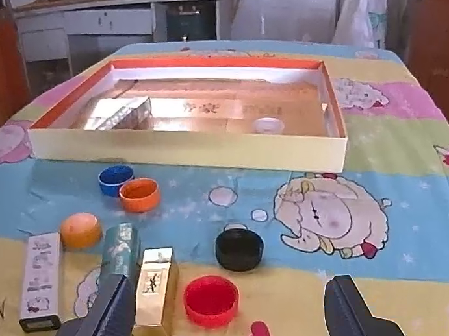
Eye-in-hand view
width of the red cap? about 3.0cm
How far is the gold box located at (x=155, y=289) from where the picture was taken? about 20.7cm
